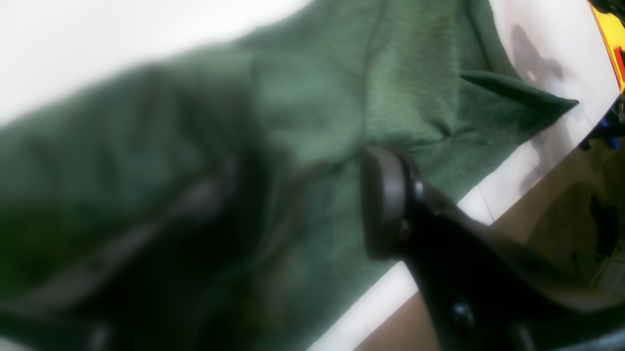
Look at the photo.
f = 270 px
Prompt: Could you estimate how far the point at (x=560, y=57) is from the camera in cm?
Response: roughly 26.2 cm

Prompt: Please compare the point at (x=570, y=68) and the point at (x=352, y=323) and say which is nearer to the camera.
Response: the point at (x=352, y=323)

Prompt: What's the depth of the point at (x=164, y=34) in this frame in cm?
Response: roughly 13.8 cm

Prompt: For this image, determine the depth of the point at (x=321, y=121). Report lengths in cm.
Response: roughly 14.0 cm

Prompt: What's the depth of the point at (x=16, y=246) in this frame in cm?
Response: roughly 10.1 cm

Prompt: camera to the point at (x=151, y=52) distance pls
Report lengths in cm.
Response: roughly 13.6 cm

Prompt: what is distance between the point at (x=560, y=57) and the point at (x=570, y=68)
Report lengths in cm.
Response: roughly 1.9 cm

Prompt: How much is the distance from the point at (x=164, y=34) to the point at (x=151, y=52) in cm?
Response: roughly 1.2 cm

